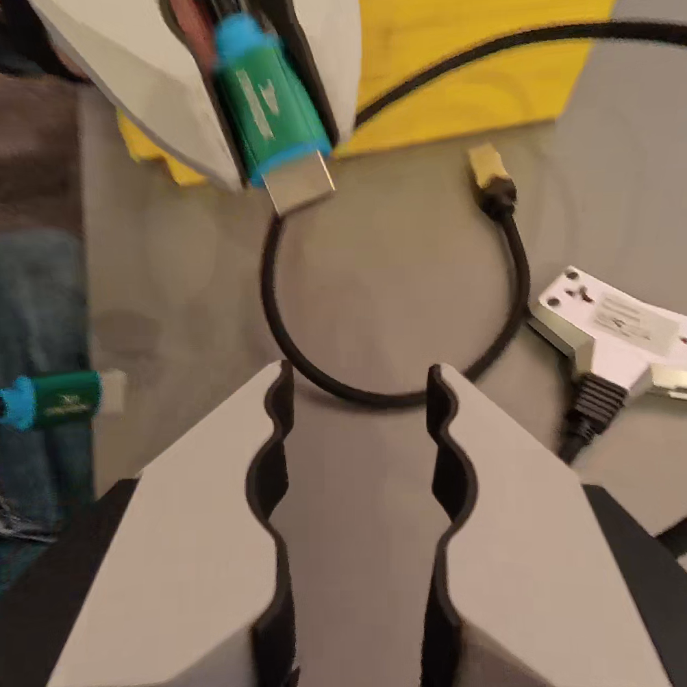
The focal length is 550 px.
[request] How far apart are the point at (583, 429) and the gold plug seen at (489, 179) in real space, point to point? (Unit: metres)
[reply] Just about 0.174 m.
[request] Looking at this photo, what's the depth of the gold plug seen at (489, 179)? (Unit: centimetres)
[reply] Close to 35.4 cm.
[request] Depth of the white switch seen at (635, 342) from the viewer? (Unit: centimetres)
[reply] Somewhere near 27.1 cm.
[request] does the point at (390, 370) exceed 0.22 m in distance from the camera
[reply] yes
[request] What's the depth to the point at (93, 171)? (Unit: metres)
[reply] Roughly 0.383 m from the viewpoint.
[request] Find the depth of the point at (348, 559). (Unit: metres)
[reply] Maybe 0.228 m.
